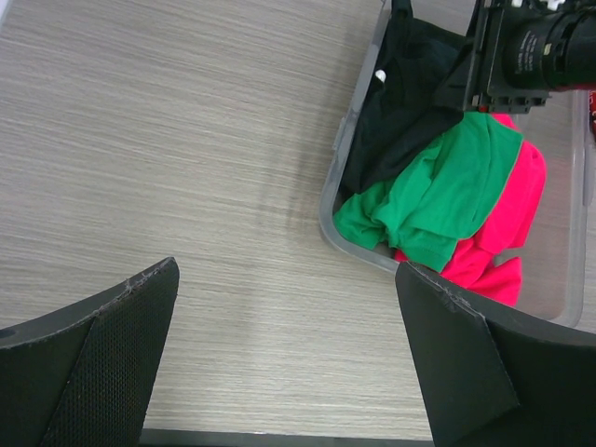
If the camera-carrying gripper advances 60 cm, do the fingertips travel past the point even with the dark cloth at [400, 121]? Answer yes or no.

Yes.

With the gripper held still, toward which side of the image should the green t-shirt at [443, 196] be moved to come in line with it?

Left.

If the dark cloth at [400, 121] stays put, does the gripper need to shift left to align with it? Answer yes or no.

No.

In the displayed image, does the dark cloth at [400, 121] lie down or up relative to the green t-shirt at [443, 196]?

Up.

